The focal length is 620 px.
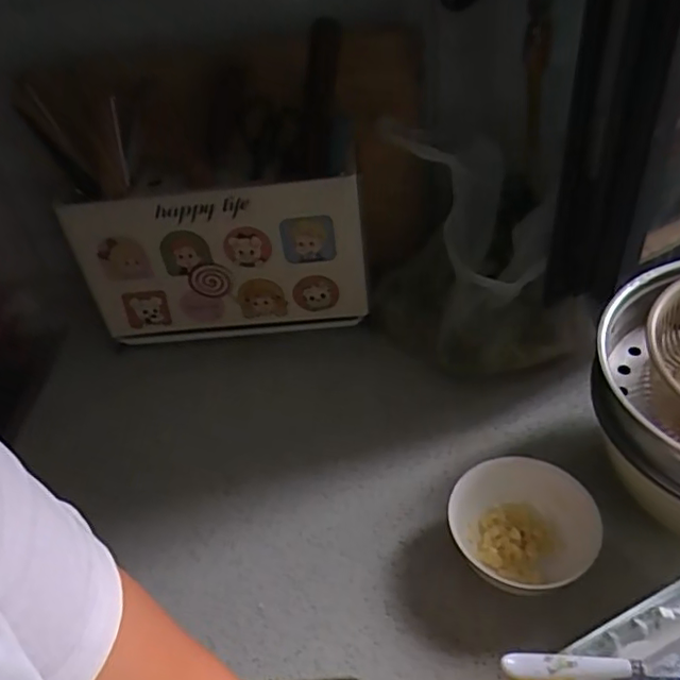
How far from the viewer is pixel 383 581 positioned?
0.58m

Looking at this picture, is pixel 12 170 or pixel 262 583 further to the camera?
pixel 12 170

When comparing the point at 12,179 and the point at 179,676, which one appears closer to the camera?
the point at 179,676

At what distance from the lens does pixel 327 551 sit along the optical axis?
60.3cm

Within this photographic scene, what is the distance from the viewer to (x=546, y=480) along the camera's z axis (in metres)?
0.57

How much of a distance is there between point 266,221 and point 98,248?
0.676ft

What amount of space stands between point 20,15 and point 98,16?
0.307 ft

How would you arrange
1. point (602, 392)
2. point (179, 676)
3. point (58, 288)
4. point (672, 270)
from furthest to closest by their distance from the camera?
point (58, 288) > point (672, 270) > point (602, 392) > point (179, 676)

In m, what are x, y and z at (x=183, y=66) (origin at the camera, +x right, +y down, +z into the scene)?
(-0.144, -0.251, 0.569)

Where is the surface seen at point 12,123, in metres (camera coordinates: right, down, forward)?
(-0.357, -0.236, 0.675)

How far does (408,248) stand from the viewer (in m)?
0.83

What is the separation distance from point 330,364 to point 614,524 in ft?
1.24

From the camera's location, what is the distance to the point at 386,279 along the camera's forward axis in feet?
2.81

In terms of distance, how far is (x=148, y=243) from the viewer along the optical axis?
2.340 feet

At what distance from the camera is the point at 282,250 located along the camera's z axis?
0.73 m

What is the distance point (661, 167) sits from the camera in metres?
0.56

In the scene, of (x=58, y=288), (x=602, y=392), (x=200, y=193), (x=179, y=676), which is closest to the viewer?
(x=179, y=676)

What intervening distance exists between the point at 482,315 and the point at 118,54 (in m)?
0.46

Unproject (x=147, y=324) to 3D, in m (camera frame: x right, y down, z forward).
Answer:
(-0.251, -0.020, 0.805)

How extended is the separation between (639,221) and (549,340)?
17.8 cm

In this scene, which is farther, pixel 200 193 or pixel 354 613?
pixel 200 193

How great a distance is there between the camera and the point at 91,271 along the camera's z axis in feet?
2.44

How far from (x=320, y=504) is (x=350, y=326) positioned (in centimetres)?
26.9
